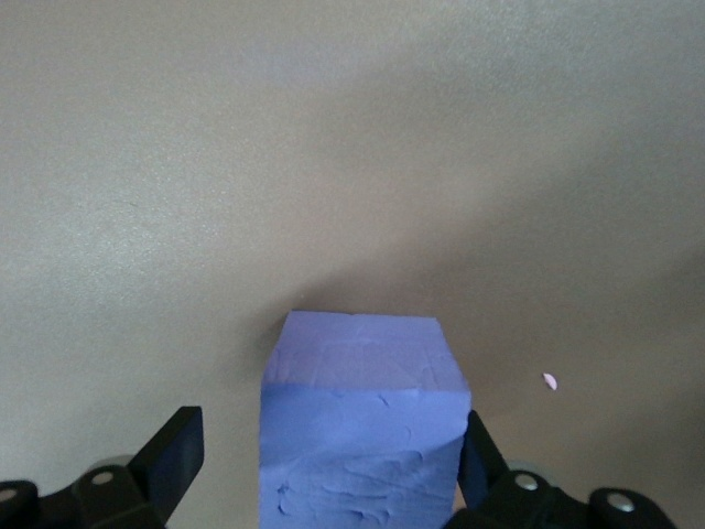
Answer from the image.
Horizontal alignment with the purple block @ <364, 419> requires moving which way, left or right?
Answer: Right.
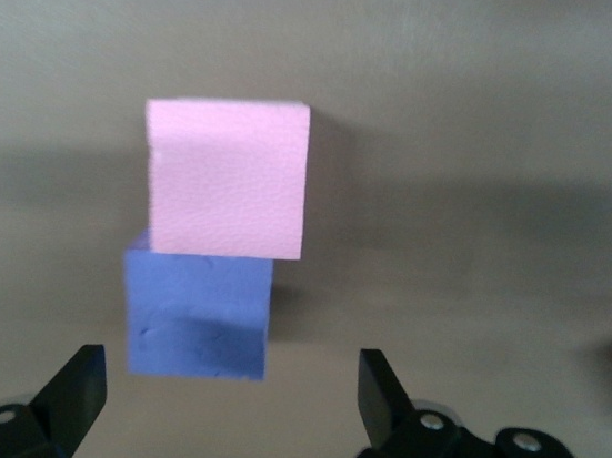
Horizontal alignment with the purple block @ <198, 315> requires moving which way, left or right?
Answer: Left.
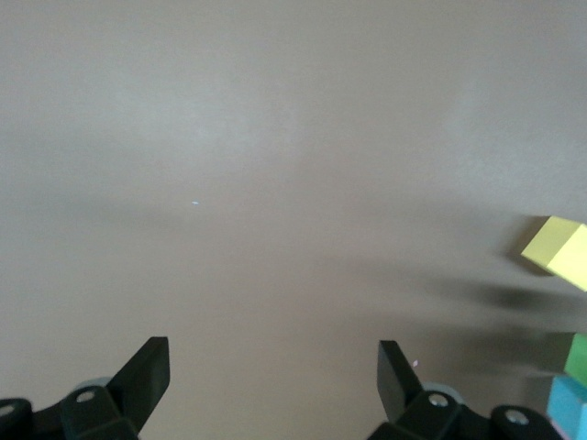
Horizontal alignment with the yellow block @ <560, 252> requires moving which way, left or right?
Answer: Right.
